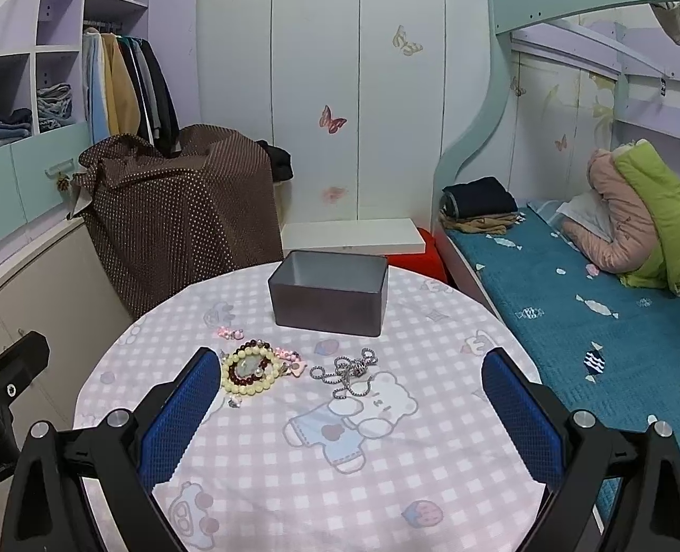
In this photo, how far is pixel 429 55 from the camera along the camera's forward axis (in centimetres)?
119.6

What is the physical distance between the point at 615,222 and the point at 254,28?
1745 millimetres

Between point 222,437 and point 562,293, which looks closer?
point 222,437

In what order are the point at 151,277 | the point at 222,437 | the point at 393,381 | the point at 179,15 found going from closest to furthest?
the point at 222,437 < the point at 393,381 < the point at 151,277 < the point at 179,15

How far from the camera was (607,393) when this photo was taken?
1.788ft

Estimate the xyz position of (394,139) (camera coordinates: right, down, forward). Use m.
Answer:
(0.251, -0.634, 1.409)

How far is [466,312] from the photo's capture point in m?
0.439

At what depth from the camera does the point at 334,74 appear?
1.256 meters

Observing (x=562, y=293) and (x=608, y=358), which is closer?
(x=608, y=358)

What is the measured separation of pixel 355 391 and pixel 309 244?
108.8cm

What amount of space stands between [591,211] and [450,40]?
0.999 m

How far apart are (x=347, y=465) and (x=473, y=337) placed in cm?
23.2

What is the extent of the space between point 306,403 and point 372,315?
0.437 feet

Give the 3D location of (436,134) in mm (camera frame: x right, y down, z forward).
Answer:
(454, -665, 1388)

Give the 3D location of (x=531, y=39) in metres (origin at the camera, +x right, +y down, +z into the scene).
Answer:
(0.914, -1.126, 1.052)

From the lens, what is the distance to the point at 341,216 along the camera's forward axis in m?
1.606

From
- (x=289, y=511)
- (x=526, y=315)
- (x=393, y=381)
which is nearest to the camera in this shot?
(x=289, y=511)

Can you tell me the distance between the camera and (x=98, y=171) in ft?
2.522

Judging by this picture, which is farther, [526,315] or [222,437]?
[526,315]

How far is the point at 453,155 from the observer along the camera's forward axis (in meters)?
1.417

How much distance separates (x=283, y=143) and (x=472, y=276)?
1.015 metres

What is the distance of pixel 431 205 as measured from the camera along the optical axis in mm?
1572

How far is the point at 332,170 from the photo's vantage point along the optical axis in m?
1.491
